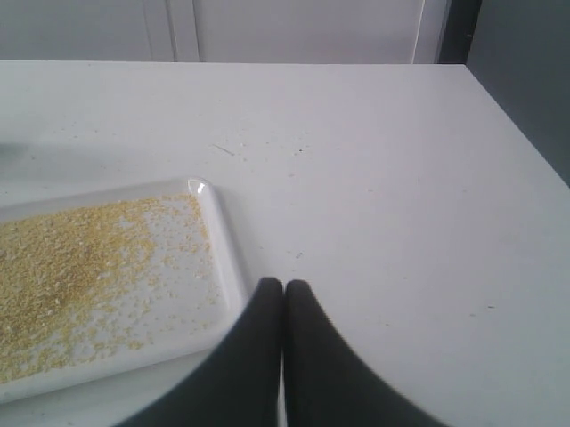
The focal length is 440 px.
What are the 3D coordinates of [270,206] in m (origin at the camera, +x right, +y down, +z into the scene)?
(-0.012, 0.010, 0.395)

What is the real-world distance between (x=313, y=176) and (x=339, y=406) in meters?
0.375

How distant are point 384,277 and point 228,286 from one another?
0.115 m

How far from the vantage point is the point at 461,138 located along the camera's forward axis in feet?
1.624

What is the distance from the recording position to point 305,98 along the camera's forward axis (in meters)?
0.587

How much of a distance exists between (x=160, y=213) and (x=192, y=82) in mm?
304

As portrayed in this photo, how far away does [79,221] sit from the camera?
1.216ft

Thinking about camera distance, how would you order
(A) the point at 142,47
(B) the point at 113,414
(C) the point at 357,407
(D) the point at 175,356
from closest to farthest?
(C) the point at 357,407 < (B) the point at 113,414 < (D) the point at 175,356 < (A) the point at 142,47

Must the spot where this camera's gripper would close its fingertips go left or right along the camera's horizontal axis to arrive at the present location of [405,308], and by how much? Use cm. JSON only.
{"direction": "right", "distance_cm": 8.2}

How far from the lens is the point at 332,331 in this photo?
0.090 metres

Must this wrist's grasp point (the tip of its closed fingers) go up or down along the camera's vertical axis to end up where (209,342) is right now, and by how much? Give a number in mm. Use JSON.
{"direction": "down", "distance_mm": 60}

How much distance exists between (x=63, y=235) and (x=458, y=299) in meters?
0.305

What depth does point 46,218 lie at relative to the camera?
0.373 metres

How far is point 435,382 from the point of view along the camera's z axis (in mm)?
258

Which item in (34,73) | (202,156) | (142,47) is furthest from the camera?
(142,47)

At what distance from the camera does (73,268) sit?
32.6 centimetres

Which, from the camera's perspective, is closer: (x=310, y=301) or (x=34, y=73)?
(x=310, y=301)

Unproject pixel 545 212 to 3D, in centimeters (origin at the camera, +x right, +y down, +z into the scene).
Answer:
(22.8, 1.5, 38.6)

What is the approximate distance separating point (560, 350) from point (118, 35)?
73.5 centimetres

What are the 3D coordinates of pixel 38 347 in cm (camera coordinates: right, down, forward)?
(-15.2, 9.4, 27.5)

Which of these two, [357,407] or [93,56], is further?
[93,56]

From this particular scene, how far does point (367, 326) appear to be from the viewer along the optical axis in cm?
29.1

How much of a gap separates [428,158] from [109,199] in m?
0.317

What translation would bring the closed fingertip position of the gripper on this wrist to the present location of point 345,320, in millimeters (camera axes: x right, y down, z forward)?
(39, 50, 174)

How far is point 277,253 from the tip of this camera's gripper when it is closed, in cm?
22.6

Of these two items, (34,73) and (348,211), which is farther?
(34,73)

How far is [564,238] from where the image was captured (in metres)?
0.358
